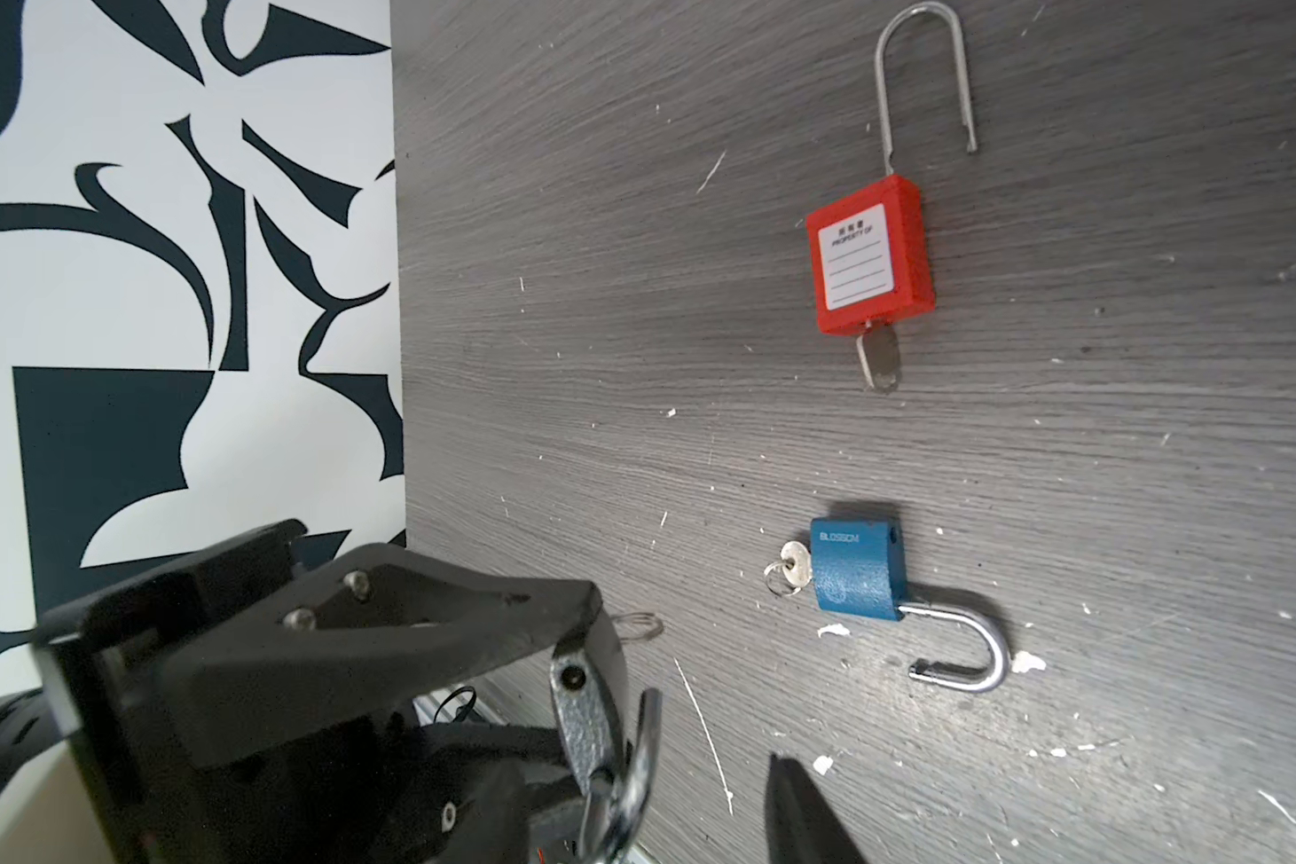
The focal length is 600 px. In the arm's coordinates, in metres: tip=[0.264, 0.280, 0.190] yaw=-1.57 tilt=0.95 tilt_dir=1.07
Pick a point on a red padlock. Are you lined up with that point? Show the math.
Red padlock: at (868, 230)
Going straight down, the gripper lands at: (1035, 580)
Error right in the image ≈ -0.051 m
Error up in the image ≈ 0.118 m
Image right, in the arm's axes = (cos(yaw), sin(yaw)) = (cos(-1.57), sin(-1.57)) = (0.001, -1.000)
Image up, in the arm's axes = (-sin(yaw), cos(yaw)) = (1.000, 0.001)
Move = error right · image right + error up · image up = -0.051 · (0.001, -1.000) + 0.118 · (1.000, 0.001) = (0.118, 0.051) m
New position = tip + move = (0.264, 0.280) + (0.118, 0.051) = (0.382, 0.331) m
Distance to move = √(0.118² + 0.051²) = 0.129 m
Lined up (within 0.02 m)? 0.129 ≥ 0.02, so no
